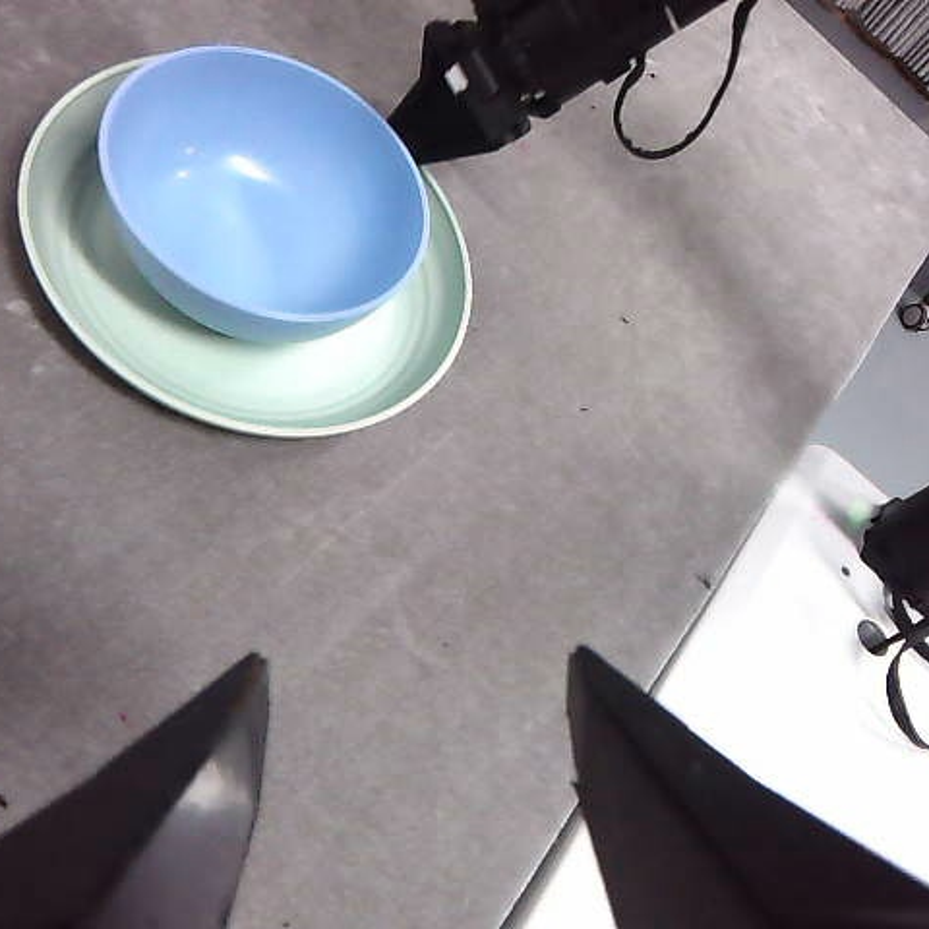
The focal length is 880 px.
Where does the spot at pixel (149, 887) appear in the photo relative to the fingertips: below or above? Below
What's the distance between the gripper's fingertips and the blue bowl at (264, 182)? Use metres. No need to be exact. 0.37 m
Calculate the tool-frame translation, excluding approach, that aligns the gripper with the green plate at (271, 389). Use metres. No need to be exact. Left by 0.07 m, down by 0.03 m
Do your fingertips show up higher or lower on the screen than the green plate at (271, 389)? Lower
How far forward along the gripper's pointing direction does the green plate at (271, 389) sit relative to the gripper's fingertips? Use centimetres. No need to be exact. 27 cm
